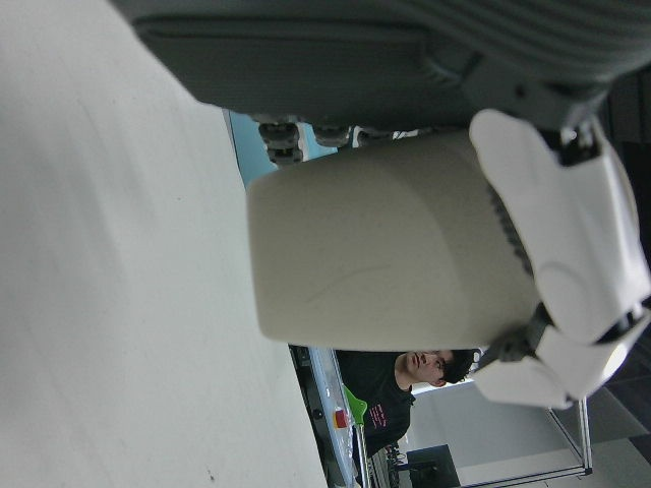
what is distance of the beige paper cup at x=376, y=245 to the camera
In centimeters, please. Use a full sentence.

Looking through the camera, the beige paper cup at x=376, y=245 is about 11.7 cm away.

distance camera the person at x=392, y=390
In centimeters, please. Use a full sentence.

The person at x=392, y=390 has a depth from the camera of 187.0 cm.

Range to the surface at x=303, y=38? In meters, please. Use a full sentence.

The surface at x=303, y=38 lies at roughly 0.074 m from the camera.

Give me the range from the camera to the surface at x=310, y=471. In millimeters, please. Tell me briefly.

The surface at x=310, y=471 sits 605 mm from the camera.

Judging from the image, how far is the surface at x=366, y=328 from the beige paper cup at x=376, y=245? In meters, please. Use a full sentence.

The Euclidean distance from the surface at x=366, y=328 to the beige paper cup at x=376, y=245 measures 0.022 m.

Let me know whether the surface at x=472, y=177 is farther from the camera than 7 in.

No

